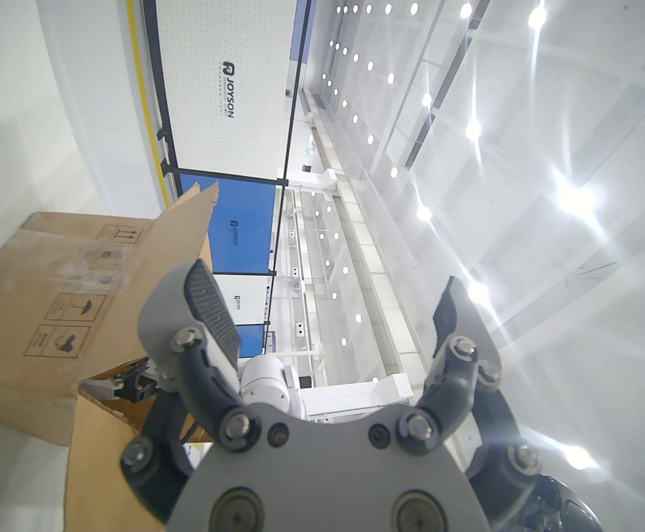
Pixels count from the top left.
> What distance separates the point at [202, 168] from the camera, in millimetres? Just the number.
2267
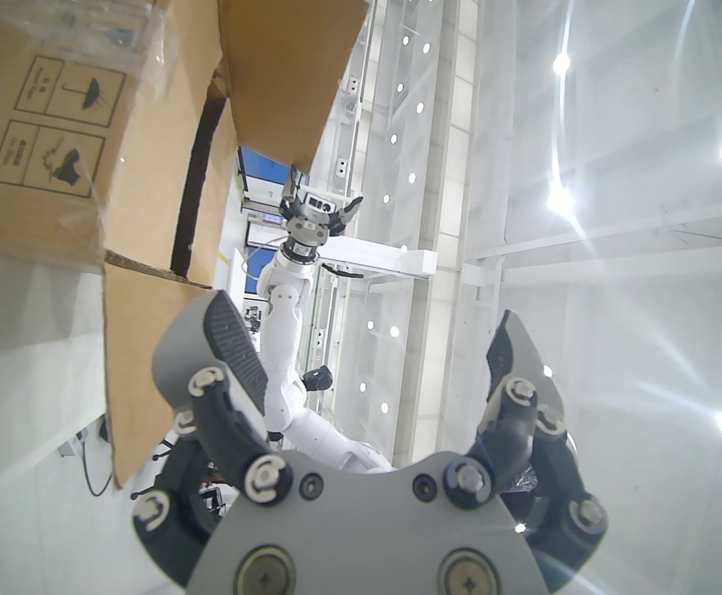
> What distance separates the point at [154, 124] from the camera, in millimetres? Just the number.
159
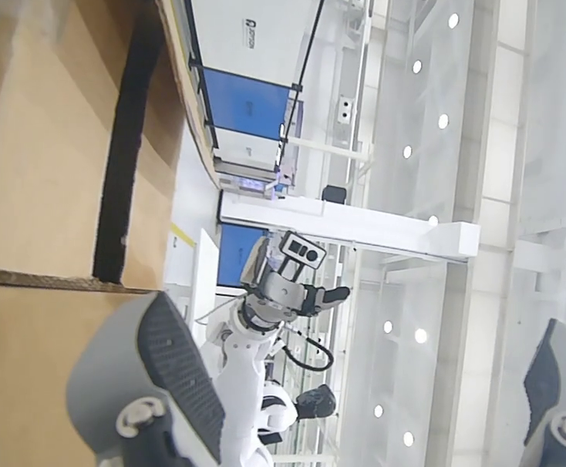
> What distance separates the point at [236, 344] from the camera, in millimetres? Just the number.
583
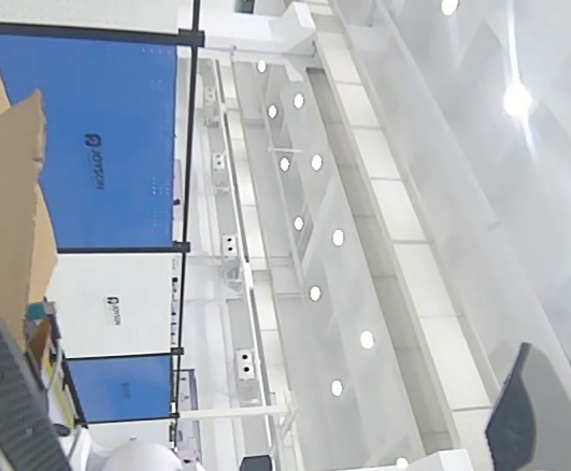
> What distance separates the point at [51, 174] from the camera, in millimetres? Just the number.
2905
